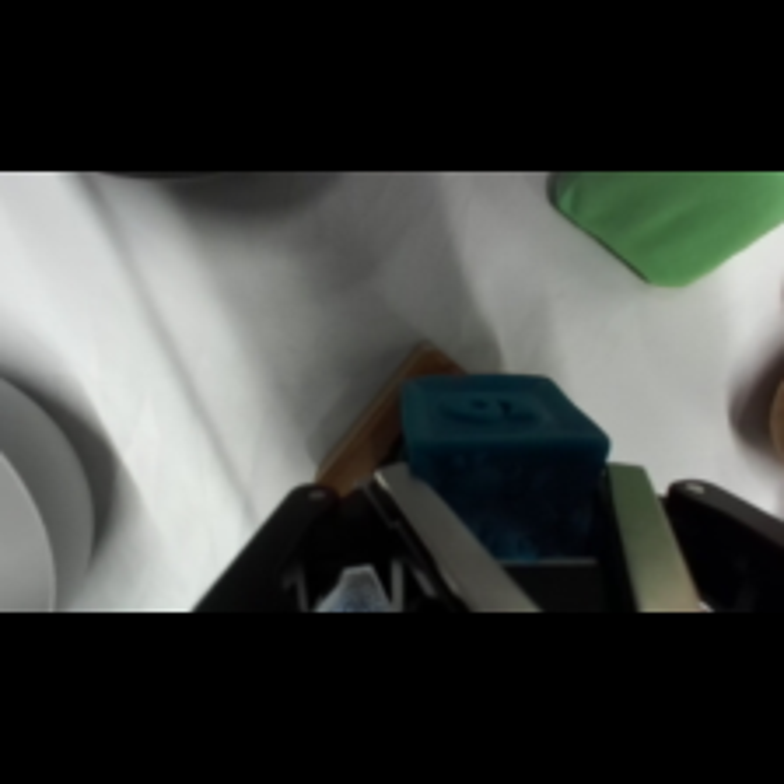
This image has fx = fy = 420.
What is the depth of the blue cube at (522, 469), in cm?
10.9
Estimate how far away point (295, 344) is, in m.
0.207
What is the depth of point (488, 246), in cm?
20.0
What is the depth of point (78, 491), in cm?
18.8
